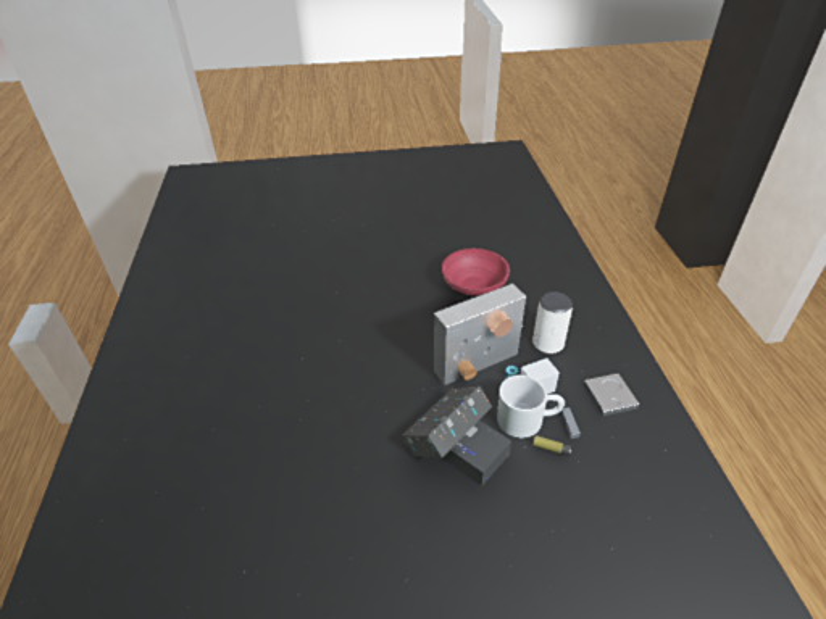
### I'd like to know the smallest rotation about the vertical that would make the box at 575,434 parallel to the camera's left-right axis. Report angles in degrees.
83 deg

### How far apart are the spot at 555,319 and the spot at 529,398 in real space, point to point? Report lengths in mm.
172 mm

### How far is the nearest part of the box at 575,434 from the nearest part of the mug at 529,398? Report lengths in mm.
16 mm

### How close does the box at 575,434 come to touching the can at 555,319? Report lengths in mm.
155 mm

